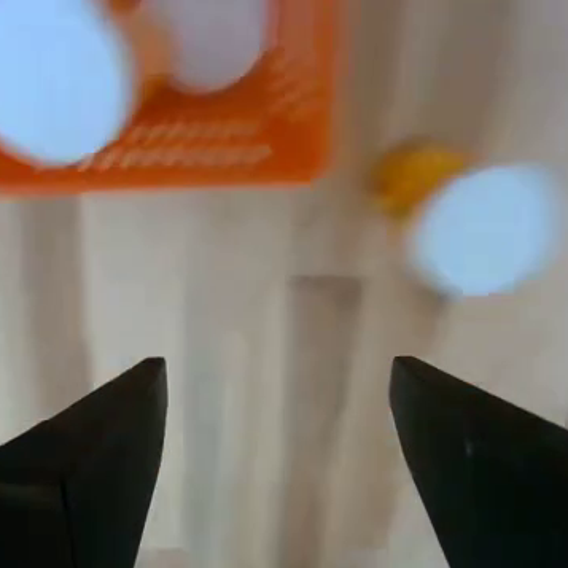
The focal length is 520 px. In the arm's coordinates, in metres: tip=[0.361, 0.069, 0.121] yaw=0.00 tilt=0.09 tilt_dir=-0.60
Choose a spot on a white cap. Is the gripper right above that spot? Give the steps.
White cap: pixel (45, 73)
Spot straight below the gripper: (241, 222)
Offset right in the picture ≈ -0.056 m
Offset up in the picture ≈ 0.060 m
Picture right, in the arm's axes = (cos(yaw), sin(yaw)) = (cos(0.00), sin(0.00)) = (1.000, 0.000)
Picture up, in the arm's axes = (-sin(yaw), cos(yaw)) = (0.000, 1.000)
Move = offset right × picture right + offset up × picture up = -0.056 × (1.000, 0.000) + 0.060 × (0.000, 1.000) = (-0.056, 0.060) m
Target = tip + move = (0.361, 0.069) + (-0.056, 0.060) = (0.305, 0.129) m
Distance to move = √((-0.056)² + 0.060²) = 0.082 m
Lined up (within 0.02 m)? 0.082 ≥ 0.02, so no
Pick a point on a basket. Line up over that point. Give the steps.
Basket: pixel (242, 136)
Spot straight below the gripper: (241, 222)
Offset right in the picture ≈ -0.002 m
Offset up in the picture ≈ 0.040 m
Picture right, in the arm's axes = (cos(yaw), sin(yaw)) = (cos(0.00), sin(0.00)) = (1.000, 0.000)
Picture up, in the arm's axes = (-sin(yaw), cos(yaw)) = (0.000, 1.000)
Move = offset right × picture right + offset up × picture up = -0.002 × (1.000, 0.000) + 0.040 × (0.000, 1.000) = (-0.002, 0.040) m
Target = tip + move = (0.361, 0.069) + (-0.002, 0.040) = (0.359, 0.109) m
Distance to move = √((-0.002)² + 0.040²) = 0.040 m
Already lined up (within 0.02 m)? 0.040 ≥ 0.02, so no
